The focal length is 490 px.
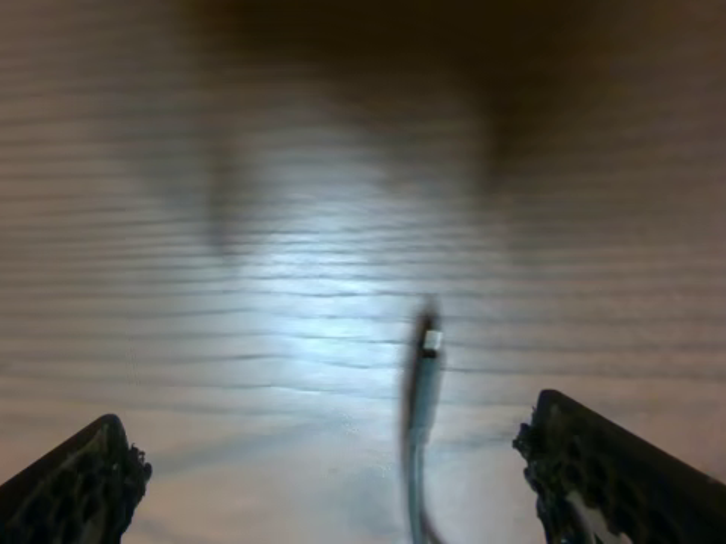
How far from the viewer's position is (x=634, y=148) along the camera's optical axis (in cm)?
11.9

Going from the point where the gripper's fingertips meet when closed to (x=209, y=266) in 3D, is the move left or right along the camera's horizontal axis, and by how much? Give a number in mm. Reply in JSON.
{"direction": "left", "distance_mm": 33}

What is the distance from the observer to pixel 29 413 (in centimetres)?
15.5

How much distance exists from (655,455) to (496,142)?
0.236 feet

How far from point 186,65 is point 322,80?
0.032 meters

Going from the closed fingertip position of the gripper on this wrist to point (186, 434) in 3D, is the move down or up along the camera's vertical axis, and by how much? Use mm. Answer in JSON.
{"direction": "down", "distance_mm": 20}

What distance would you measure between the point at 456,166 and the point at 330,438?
9.4cm

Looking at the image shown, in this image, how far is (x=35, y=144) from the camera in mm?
117

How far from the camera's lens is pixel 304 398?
0.152m

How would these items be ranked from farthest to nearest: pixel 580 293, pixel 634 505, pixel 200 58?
pixel 580 293 → pixel 200 58 → pixel 634 505

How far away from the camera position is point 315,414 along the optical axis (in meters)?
0.154

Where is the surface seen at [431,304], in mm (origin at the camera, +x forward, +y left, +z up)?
(137, -18, -9)

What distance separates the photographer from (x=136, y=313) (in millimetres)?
138

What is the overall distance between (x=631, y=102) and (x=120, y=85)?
11.8 centimetres

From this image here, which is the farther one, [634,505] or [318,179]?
[318,179]

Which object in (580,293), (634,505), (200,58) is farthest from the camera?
(580,293)

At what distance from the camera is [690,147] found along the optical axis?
120mm

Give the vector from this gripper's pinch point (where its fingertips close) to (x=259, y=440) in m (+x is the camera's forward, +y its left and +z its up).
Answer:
(0.065, 0.025, -0.021)

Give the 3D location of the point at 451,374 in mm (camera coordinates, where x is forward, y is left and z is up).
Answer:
(147, -26, -30)

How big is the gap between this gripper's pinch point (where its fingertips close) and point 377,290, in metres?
0.052

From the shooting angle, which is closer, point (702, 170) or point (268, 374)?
point (702, 170)

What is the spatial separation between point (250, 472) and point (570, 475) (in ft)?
0.367

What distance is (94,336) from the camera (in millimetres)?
142

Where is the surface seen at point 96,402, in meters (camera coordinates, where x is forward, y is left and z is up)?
(0.153, 0.088, -0.043)

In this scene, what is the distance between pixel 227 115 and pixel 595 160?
8.8cm

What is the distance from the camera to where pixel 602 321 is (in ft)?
0.458
